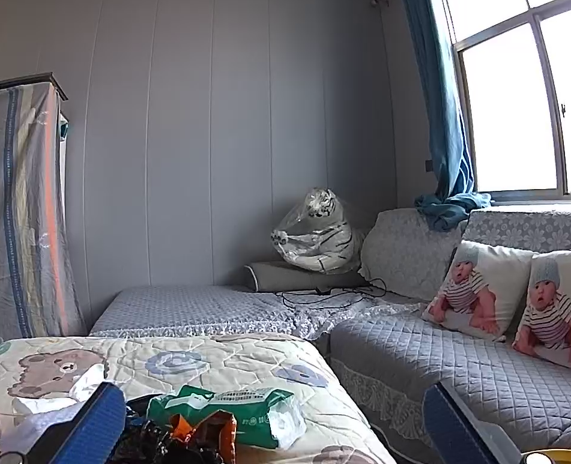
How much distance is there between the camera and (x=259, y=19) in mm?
2364

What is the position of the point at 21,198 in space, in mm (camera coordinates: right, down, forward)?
(-1251, -200, 1431)

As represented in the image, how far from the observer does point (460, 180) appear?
1.891 meters

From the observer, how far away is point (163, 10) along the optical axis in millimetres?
2146

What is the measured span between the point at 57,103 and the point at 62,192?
1.654 feet

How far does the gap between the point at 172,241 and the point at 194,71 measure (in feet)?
3.698

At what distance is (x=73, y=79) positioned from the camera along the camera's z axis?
1.961m

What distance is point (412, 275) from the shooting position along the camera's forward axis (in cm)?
186.2

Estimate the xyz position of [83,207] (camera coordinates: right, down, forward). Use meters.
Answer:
(-1.221, -0.177, 2.003)

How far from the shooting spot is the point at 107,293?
6.721 feet

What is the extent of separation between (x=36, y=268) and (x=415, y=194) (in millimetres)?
2366

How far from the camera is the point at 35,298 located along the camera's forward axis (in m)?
1.444

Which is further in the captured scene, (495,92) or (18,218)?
(495,92)

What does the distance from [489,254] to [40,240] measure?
1.947m

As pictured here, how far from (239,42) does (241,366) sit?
2.338 metres

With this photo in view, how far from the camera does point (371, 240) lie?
7.545 feet

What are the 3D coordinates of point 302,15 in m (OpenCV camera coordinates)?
(0.135, -1.664, 2.466)

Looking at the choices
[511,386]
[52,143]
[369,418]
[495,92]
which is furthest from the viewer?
[495,92]

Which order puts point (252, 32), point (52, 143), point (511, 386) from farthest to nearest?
1. point (252, 32)
2. point (52, 143)
3. point (511, 386)

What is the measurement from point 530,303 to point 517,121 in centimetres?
125.7

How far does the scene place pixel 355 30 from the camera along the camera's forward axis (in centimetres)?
260.5

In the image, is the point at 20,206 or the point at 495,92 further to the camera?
the point at 495,92

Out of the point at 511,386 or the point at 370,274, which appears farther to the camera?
the point at 370,274
